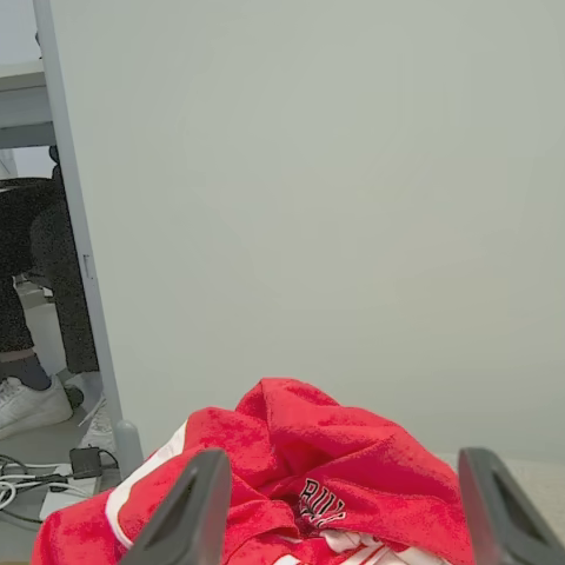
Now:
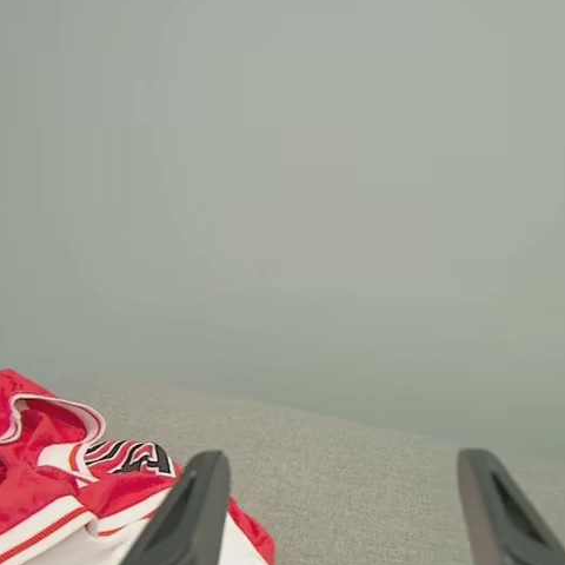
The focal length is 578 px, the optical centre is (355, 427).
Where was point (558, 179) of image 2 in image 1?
out of view
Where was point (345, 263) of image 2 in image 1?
[483, 304]
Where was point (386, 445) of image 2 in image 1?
[555, 481]
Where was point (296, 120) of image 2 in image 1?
[421, 181]
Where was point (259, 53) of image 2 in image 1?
[381, 127]
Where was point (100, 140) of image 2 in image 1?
[249, 231]
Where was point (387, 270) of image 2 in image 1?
[526, 305]
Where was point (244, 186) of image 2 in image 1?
[379, 249]
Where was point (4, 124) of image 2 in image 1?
[169, 232]
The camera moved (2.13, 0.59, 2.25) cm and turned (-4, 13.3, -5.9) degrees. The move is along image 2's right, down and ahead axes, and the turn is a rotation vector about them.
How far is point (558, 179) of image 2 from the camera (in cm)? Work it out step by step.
Same point in image 1: out of view, so can't triangulate
Estimated depth ≈ 64.8 cm
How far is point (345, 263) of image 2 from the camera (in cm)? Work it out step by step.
Same point in image 1: (483, 304)
Lens distortion: small
With the camera's turn undone = (483, 304) rotated by (4, -13.3, 5.9) degrees = (362, 272)
Disparity in x = 362 - 345 = 17 px
Pixels from centre = 362 - 355 = 7 px
Depth = (focal length × move right - pixels from centre × move ahead) / disparity = (578 × 2.13 - 7 × 2.25) / 17 = (1231.14 - 15.75) / 17 = 1215.39 / 17 = 71.5 cm
